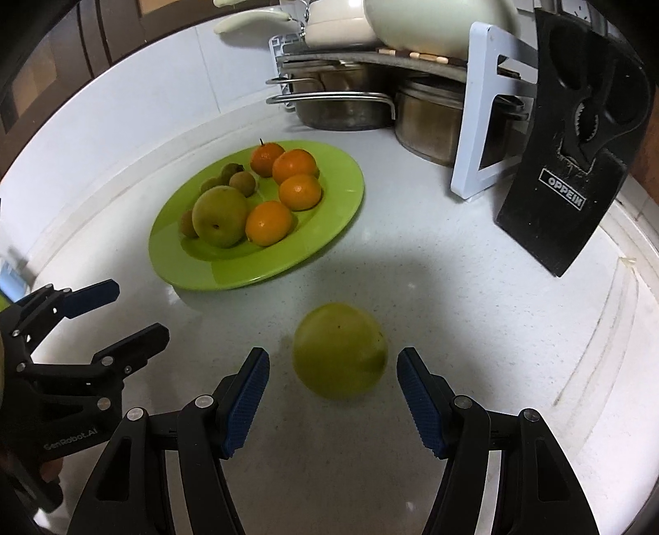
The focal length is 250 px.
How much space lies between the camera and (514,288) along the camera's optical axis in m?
0.158

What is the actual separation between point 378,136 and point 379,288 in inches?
10.15

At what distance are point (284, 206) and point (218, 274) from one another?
0.236 ft

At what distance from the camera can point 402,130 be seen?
0.268 metres

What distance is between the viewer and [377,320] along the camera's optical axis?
15.8cm

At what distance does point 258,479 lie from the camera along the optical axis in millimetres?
107

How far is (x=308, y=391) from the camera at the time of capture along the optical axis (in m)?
0.137

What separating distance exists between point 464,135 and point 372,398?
195mm

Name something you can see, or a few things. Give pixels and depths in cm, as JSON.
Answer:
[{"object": "white counter", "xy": [474, 296], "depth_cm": 15.9}, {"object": "green plate", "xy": [330, 231], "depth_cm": 18.0}, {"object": "single green fruit", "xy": [340, 350], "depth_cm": 10.6}]

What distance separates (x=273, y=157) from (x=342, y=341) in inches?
8.52

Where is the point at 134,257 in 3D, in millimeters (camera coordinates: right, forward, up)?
(-230, 227, 29)

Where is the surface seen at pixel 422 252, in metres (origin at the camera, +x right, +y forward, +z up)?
(0.068, 0.186, 0.024)

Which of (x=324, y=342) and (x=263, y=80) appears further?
(x=263, y=80)

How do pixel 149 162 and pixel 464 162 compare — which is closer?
pixel 464 162

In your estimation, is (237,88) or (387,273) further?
(237,88)

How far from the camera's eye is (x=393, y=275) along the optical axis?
17.6 centimetres

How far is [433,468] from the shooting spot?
4.03 inches

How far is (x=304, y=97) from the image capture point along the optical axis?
25.8 centimetres
